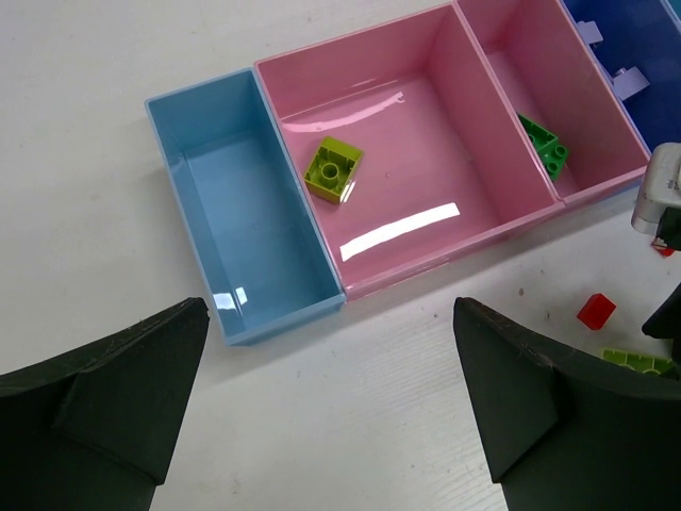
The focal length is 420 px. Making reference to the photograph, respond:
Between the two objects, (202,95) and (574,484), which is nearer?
(574,484)

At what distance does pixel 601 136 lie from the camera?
301 mm

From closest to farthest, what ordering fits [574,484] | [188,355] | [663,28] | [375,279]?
[574,484], [188,355], [375,279], [663,28]

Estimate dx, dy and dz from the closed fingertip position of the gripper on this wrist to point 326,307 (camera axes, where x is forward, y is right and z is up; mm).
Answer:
(89, -4, -10)

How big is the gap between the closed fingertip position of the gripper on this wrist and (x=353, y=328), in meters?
0.165

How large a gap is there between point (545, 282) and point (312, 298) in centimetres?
18.2

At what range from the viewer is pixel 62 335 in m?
0.298

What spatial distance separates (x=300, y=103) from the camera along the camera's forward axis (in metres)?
0.331

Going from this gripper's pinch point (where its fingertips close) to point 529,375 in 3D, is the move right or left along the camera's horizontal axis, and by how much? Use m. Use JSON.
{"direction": "right", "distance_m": 0.046}

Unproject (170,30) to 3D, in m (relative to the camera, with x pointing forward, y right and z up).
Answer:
(0.360, -0.151, 0.201)

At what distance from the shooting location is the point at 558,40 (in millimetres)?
307

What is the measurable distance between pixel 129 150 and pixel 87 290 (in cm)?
11.5

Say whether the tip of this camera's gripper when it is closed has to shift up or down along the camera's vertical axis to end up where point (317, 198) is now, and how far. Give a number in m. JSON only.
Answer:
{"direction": "up", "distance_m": 0.065}

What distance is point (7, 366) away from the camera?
0.958 ft

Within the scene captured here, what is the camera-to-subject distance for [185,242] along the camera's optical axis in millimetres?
318

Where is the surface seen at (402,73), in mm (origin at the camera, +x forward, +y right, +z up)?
(346, 49, 156)

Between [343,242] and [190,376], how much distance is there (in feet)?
0.649

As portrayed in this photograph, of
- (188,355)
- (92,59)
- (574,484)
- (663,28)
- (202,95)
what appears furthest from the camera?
(92,59)

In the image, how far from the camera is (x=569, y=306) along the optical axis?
1.053ft

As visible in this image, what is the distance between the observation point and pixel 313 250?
298 millimetres

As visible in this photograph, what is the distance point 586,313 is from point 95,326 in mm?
366

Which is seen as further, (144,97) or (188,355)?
(144,97)

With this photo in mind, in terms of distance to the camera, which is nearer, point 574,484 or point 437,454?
point 574,484

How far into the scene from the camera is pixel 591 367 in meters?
0.082

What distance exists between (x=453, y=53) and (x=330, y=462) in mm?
309

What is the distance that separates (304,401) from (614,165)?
281 millimetres

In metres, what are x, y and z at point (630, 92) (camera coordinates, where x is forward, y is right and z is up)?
(0.326, 0.227, 0.134)
